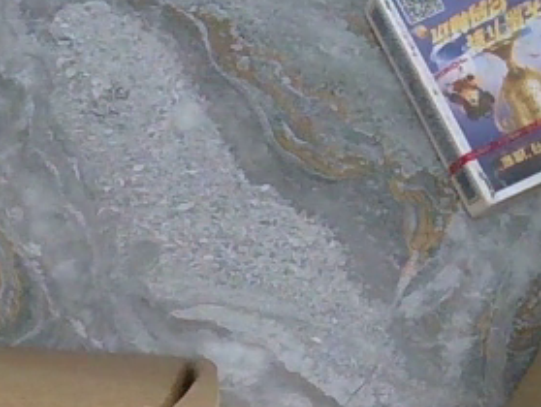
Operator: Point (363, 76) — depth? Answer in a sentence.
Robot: It's roughly 29.5 cm from the lens.
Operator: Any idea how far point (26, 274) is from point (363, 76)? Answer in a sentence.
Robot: I get 14.5 cm.
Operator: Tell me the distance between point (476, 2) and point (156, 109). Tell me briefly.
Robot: ~11.8 cm
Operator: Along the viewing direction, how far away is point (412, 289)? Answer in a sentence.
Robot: Point (412, 289) sits about 27.8 cm away.
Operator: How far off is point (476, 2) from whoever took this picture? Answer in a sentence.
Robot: That's 28.4 cm.
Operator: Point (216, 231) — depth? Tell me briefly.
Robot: Roughly 27.7 cm.
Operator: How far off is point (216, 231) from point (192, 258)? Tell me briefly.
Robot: Estimated: 1.3 cm.
